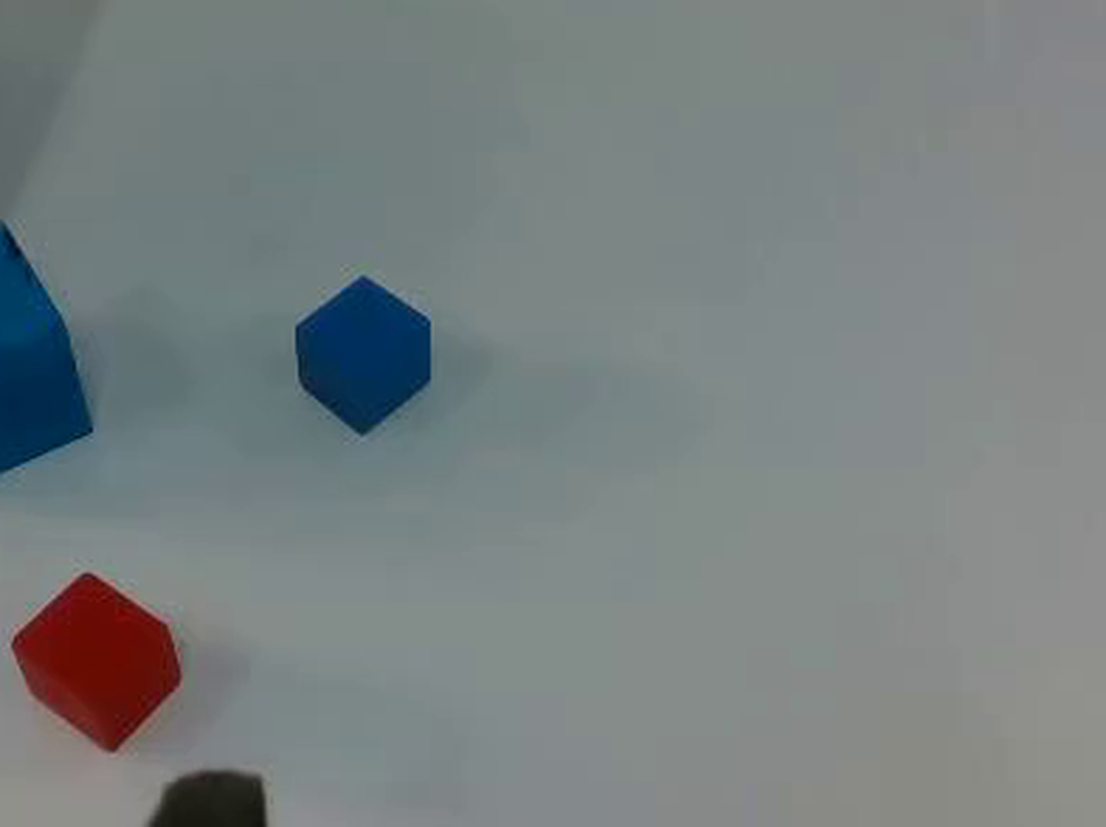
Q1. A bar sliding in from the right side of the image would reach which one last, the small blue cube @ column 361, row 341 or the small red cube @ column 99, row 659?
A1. the small red cube

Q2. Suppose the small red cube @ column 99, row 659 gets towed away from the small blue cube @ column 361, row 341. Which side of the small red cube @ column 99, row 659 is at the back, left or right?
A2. right

